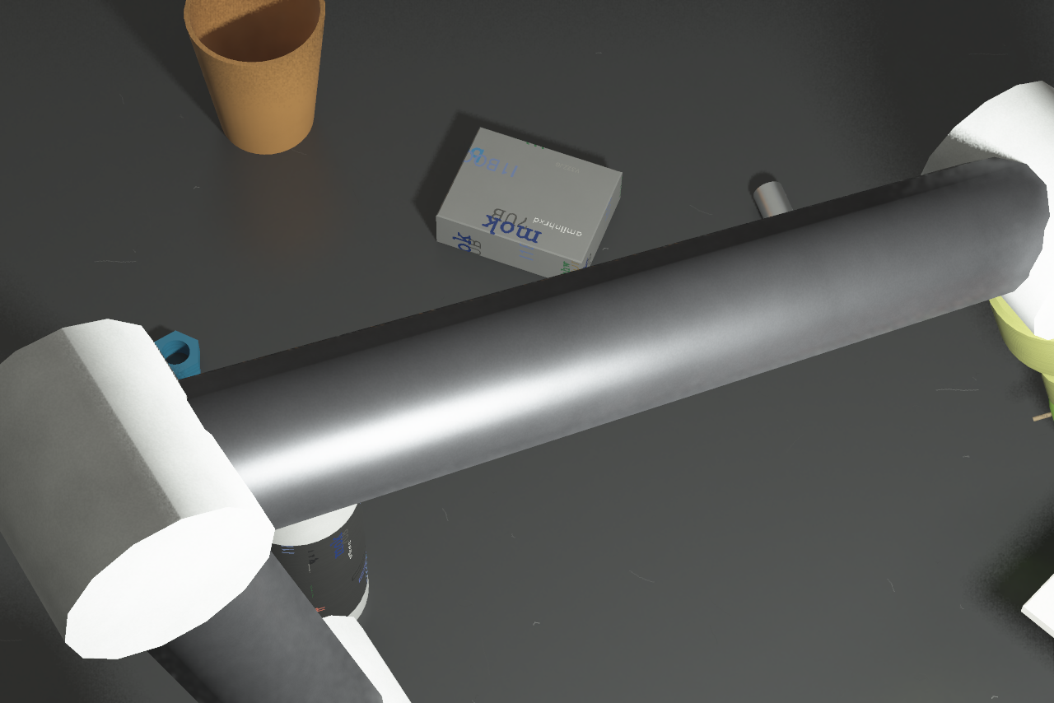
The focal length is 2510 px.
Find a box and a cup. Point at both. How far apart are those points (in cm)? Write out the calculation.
Box: pixel (528, 205), depth: about 147.5 cm
Cup: pixel (264, 90), depth: about 145.7 cm
Offset across the image: about 16.7 cm
Depth offset = 147.5 - 145.7 = 1.8 cm
Distance = sqrt(offset across the image^2 + depth offset^2) = sqrt(16.7^2 + 1.8^2) = 16.8 cm
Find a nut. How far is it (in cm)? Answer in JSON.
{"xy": [184, 346], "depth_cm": 144.3}
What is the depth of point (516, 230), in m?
1.466
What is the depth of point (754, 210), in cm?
151.1
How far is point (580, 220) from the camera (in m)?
1.470
